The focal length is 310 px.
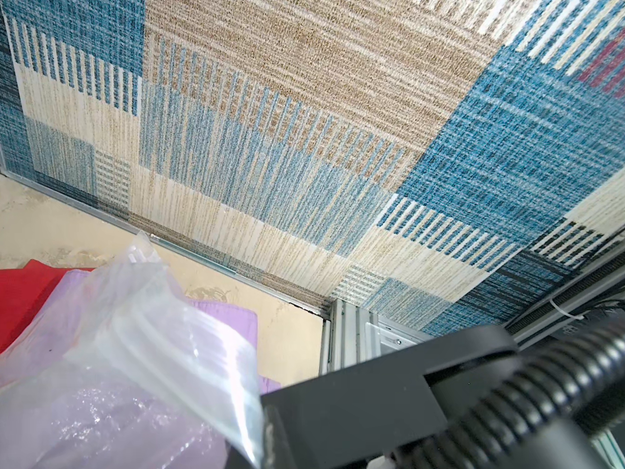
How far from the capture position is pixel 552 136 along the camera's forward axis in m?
0.421

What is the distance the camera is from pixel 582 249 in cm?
51.6

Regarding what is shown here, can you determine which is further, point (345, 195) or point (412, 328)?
point (412, 328)

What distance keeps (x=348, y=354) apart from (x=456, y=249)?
23.7cm

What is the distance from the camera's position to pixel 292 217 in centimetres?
52.6

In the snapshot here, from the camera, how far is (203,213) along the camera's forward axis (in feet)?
1.793

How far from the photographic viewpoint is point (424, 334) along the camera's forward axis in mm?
669

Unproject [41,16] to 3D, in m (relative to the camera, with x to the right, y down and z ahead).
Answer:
(-0.378, -0.288, 0.387)

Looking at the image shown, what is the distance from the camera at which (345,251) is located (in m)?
0.557

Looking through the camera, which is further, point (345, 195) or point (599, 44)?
point (345, 195)

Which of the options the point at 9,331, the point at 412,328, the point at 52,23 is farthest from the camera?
the point at 412,328

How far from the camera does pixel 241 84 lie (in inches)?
16.17

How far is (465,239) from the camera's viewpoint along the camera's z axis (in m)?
0.520

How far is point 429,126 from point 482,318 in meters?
0.374

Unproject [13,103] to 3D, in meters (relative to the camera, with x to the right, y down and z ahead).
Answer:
(-0.514, -0.212, 0.464)

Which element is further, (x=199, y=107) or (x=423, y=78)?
(x=199, y=107)

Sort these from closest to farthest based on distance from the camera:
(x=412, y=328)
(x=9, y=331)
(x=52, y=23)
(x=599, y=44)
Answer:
(x=9, y=331) < (x=599, y=44) < (x=52, y=23) < (x=412, y=328)

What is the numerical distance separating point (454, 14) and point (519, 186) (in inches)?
8.82

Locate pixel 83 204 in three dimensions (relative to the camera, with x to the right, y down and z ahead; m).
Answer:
(-0.462, -0.058, 0.565)

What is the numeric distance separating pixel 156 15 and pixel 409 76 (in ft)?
1.049

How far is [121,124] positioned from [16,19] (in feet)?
0.610

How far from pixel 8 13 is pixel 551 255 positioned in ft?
2.806

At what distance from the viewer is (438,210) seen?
1.619ft
